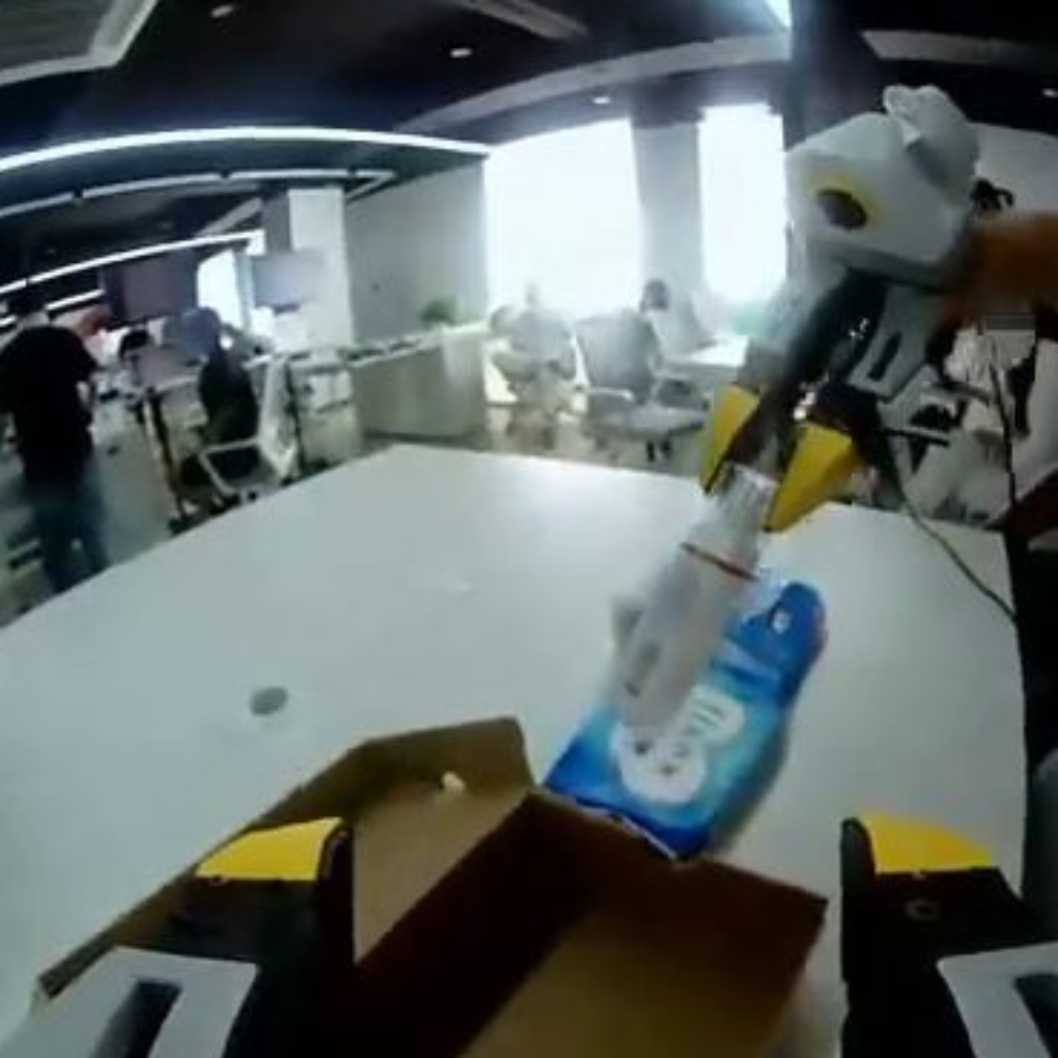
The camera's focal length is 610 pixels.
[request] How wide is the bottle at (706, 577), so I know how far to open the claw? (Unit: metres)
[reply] 0.034
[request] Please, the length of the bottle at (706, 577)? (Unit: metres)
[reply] 0.125
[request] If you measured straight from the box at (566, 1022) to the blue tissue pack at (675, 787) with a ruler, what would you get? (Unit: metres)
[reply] 0.161
